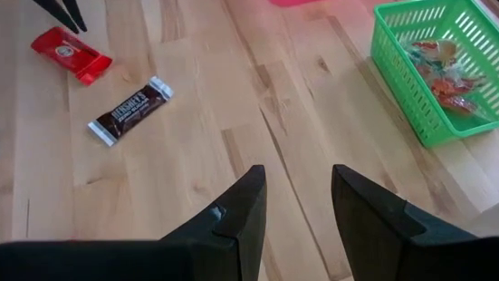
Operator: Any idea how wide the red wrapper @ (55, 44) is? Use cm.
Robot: About 3 centimetres.
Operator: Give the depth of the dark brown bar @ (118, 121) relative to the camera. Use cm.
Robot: About 27 centimetres.
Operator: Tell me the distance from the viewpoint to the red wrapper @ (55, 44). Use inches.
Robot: About 12 inches.
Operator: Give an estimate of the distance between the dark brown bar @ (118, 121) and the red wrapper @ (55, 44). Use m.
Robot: About 0.12 metres.
